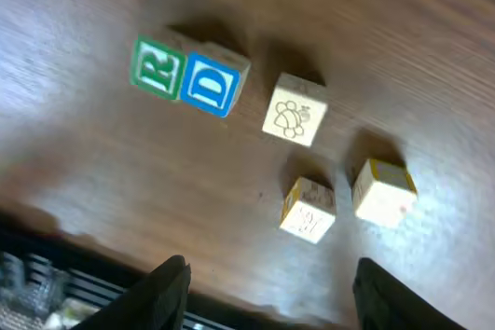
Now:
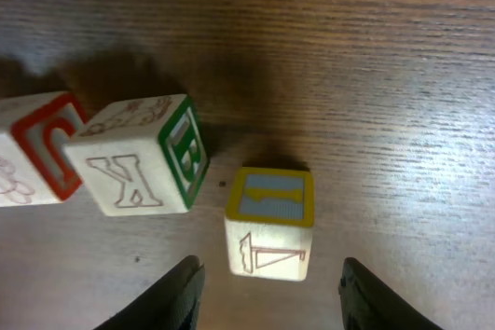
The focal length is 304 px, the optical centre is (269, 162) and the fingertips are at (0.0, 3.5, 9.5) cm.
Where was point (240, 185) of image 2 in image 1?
[373, 165]
